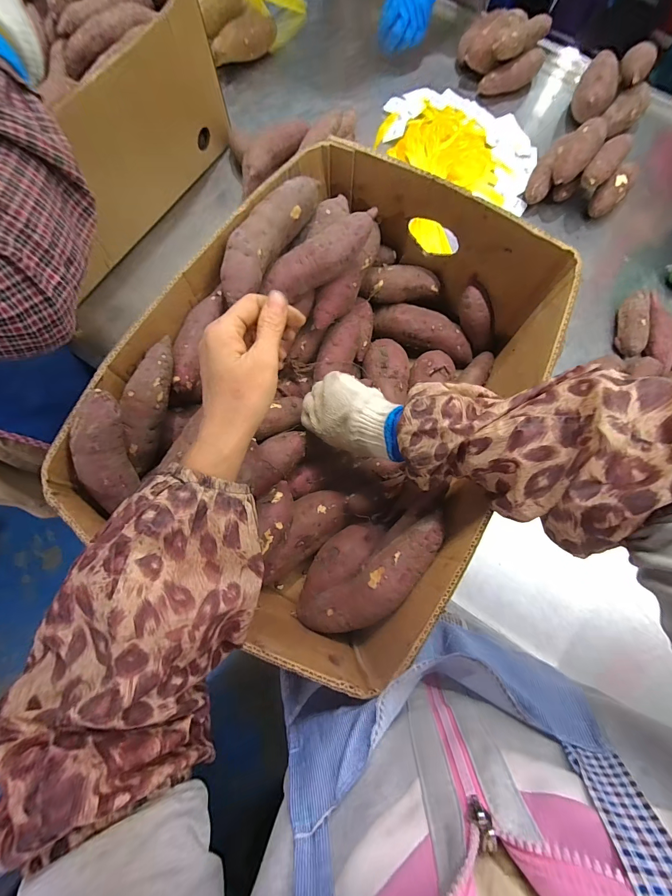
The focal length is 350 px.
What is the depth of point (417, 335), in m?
0.516
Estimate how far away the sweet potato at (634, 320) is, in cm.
59.2
